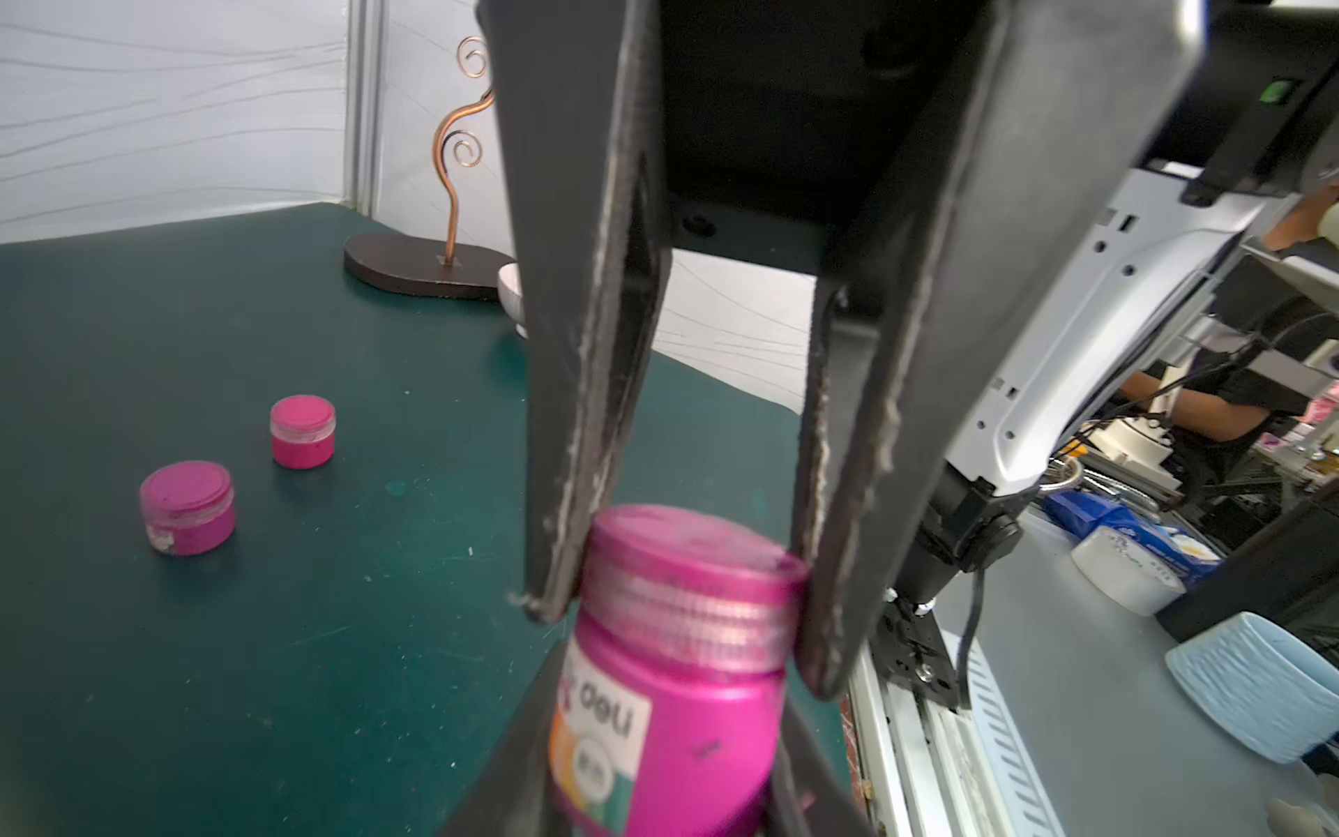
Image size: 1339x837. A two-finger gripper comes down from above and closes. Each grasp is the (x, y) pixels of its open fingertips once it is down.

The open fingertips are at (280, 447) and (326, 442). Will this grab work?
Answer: No

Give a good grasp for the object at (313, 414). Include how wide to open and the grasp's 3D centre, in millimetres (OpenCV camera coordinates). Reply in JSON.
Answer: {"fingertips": [[250, 447], [352, 442]], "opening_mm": 54, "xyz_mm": [-237, 25, 311]}

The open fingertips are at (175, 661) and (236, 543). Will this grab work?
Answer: No

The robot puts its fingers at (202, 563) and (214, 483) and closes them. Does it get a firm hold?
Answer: Yes

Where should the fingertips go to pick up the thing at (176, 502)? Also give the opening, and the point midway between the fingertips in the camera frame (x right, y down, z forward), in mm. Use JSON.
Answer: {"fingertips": [[116, 539], [260, 507]], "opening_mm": 54, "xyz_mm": [-248, 59, 248]}

